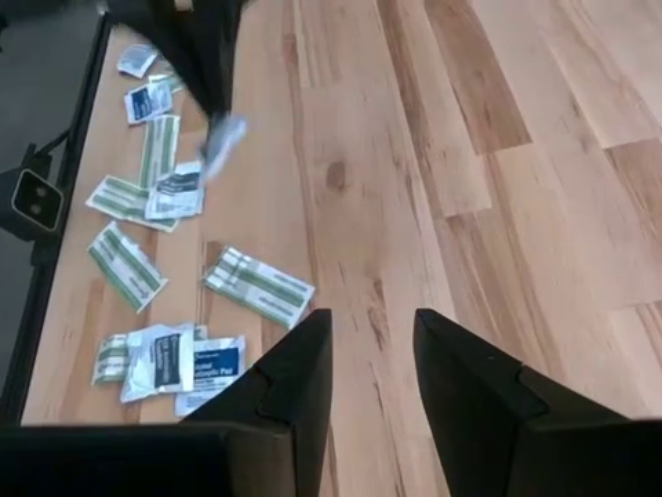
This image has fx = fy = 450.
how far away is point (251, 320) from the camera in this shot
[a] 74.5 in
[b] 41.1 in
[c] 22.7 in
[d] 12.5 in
d
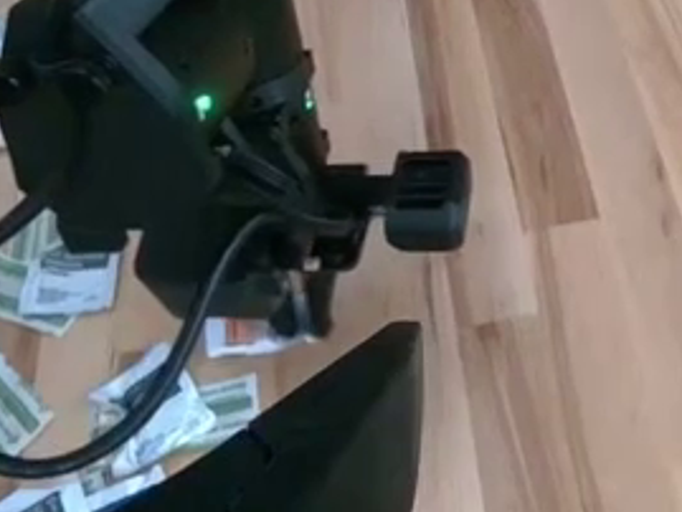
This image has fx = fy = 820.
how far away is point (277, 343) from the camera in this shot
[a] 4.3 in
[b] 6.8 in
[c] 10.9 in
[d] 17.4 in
d
